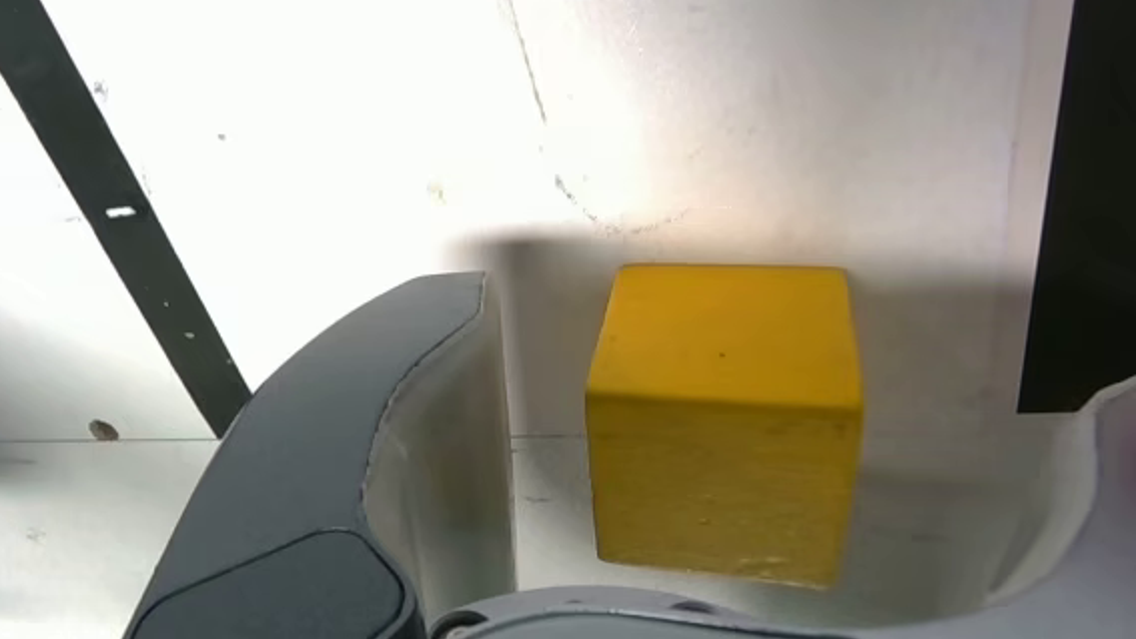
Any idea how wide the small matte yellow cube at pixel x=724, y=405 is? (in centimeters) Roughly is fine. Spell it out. Four centimetres
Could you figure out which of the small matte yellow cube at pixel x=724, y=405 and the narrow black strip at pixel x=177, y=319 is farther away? The narrow black strip
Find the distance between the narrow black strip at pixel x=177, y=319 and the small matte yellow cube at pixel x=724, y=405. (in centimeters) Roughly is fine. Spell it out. Fourteen centimetres
